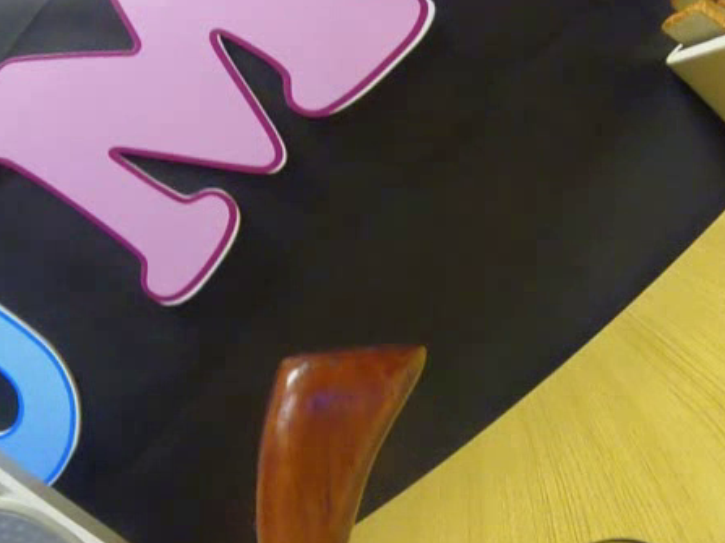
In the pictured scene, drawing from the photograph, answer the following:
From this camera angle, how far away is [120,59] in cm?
37.6

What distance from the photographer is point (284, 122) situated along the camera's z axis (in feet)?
1.333

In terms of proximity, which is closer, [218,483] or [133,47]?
[133,47]

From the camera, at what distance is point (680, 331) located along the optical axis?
0.413m

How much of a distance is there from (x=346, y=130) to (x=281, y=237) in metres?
0.116

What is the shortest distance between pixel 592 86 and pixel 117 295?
481 mm

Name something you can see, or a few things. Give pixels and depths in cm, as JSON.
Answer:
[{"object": "wooden spoon", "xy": [320, 487], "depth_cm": 8.8}]

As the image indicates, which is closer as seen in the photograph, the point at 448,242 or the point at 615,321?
the point at 448,242

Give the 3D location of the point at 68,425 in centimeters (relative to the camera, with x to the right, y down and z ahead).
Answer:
(-30.8, 17.2, 46.1)

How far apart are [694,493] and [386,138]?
0.374 m

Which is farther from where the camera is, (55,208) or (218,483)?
(218,483)

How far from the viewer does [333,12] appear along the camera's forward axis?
0.378m

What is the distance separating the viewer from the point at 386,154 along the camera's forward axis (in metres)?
0.426

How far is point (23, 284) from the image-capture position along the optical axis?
42.3 centimetres

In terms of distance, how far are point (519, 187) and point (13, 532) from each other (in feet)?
1.847

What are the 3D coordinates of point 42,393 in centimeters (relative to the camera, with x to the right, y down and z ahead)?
(-32.7, 12.8, 44.9)

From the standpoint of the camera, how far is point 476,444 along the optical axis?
0.549 metres

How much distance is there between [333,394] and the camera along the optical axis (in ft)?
0.291
